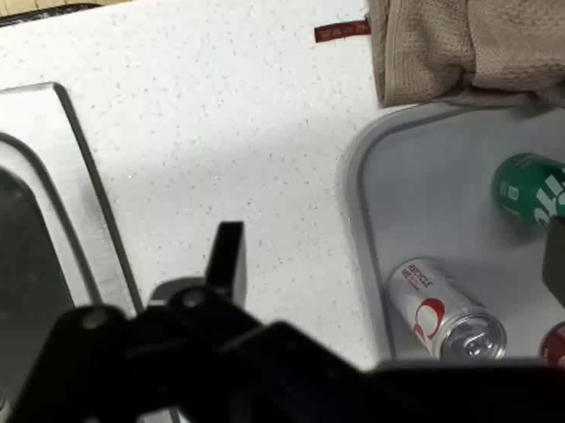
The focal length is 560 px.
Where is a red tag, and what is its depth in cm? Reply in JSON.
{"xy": [331, 32], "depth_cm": 43.7}
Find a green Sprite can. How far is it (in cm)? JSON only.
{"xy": [542, 189], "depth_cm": 43.6}
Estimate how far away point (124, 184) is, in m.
0.432
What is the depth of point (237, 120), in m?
0.439
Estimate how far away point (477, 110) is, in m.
0.478
